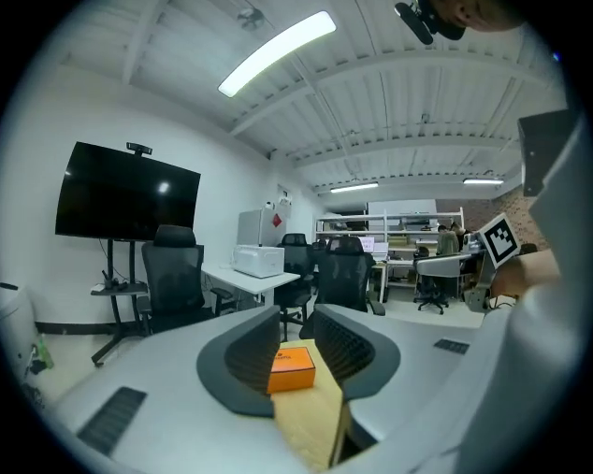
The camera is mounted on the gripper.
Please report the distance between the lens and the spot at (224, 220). 2458 mm
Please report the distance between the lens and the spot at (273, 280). 1417 mm
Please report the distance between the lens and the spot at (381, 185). 4891 mm
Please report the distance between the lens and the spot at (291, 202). 4055 mm
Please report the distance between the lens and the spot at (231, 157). 2529 mm
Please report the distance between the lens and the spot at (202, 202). 2092 mm
